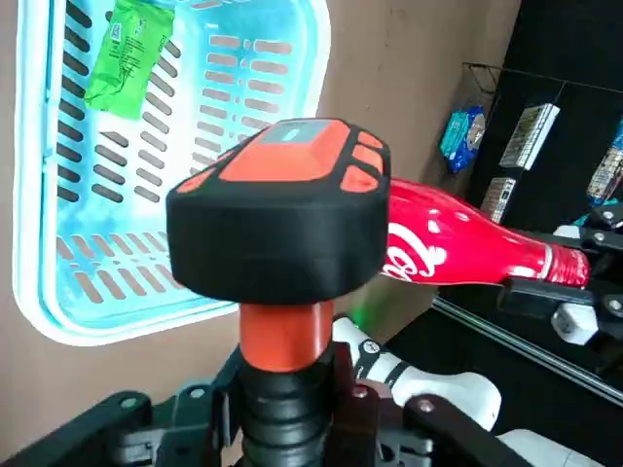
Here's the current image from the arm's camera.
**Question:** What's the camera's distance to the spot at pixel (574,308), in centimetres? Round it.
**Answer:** 24 cm

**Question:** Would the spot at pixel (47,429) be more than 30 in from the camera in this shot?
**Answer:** no

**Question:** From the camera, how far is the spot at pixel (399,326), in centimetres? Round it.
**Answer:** 129 cm

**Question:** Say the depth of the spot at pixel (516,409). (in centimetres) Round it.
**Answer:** 116 cm

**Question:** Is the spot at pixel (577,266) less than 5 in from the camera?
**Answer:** no

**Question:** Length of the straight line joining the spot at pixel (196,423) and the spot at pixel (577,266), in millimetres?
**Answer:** 257 mm

